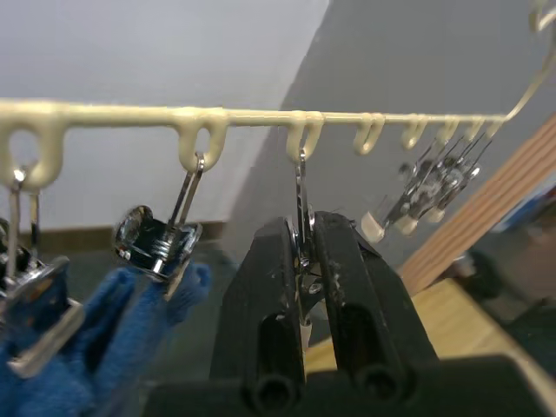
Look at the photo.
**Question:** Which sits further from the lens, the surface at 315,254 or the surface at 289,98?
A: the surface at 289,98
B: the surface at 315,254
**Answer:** A

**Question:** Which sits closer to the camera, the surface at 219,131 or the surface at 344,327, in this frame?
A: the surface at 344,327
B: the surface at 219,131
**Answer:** A

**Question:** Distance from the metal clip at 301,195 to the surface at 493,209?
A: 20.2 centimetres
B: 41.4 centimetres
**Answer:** B

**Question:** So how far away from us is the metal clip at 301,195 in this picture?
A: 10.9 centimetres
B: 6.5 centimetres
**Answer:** A

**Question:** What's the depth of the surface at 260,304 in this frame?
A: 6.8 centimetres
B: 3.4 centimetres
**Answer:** A

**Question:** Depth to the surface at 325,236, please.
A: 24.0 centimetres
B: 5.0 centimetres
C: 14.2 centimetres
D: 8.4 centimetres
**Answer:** D

